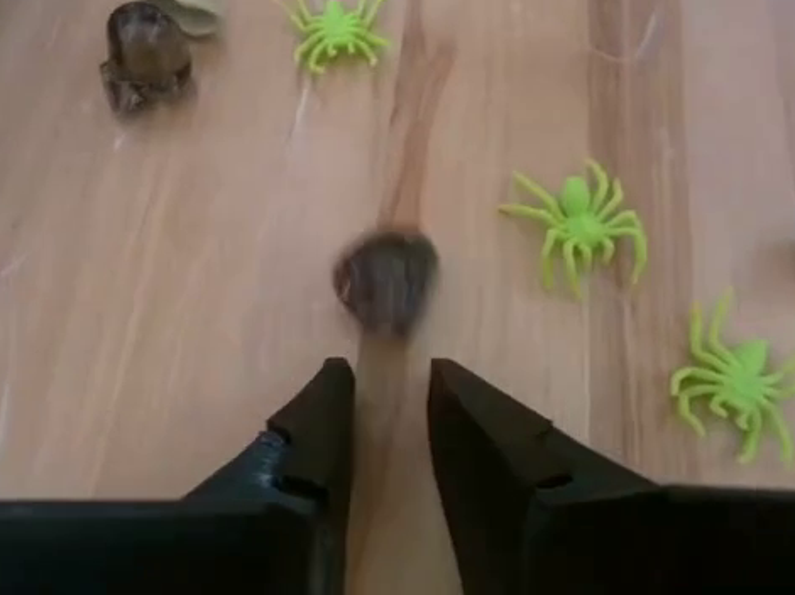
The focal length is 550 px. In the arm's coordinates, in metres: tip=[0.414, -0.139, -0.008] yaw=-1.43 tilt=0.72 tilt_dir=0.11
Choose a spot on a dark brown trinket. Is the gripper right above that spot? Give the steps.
Dark brown trinket: pixel (384, 272)
Where the gripper would land: (377, 394)
Offset right in the image ≈ 0.001 m
Offset up in the image ≈ 0.023 m
Image right, in the arm's axes = (cos(yaw), sin(yaw)) = (cos(-1.43), sin(-1.43)) = (0.140, -0.990)
Image up, in the arm's axes = (-sin(yaw), cos(yaw)) = (0.990, 0.140)
Move = offset right · image right + offset up · image up = 0.001 · (0.140, -0.990) + 0.023 · (0.990, 0.140) = (0.023, 0.002) m
New position = tip + move = (0.414, -0.139) + (0.023, 0.002) = (0.437, -0.137) m
Length of the move = √(0.023² + 0.002²) = 0.023 m
Lined up (within 0.02 m)? 0.023 ≥ 0.02, so no
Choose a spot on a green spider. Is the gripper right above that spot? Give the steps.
Green spider: pixel (731, 377)
Where the gripper would land: (377, 394)
Offset right in the image ≈ 0.069 m
Offset up in the image ≈ 0.002 m
Image right, in the arm's axes = (cos(yaw), sin(yaw)) = (cos(-1.43), sin(-1.43)) = (0.140, -0.990)
Image up, in the arm's axes = (-sin(yaw), cos(yaw)) = (0.990, 0.140)
Move = offset right · image right + offset up · image up = 0.069 · (0.140, -0.990) + 0.002 · (0.990, 0.140) = (0.012, -0.068) m
New position = tip + move = (0.414, -0.139) + (0.012, -0.068) = (0.426, -0.207) m
Length of the move = √(0.012² + (-0.068)²) = 0.069 m
Lined up (within 0.02 m)? 0.069 ≥ 0.02, so no
